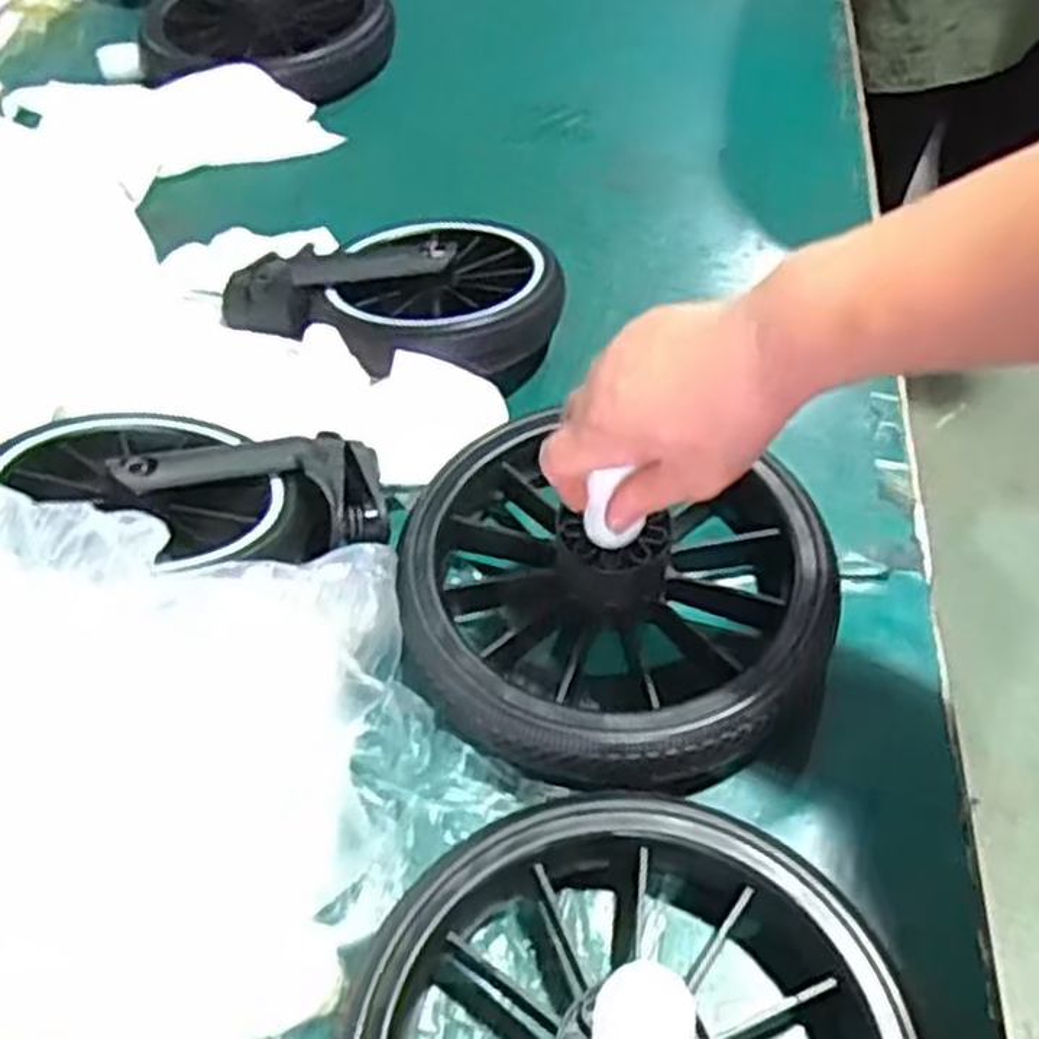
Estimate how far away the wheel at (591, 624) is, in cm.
53.8
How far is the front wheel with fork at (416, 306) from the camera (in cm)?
69.5
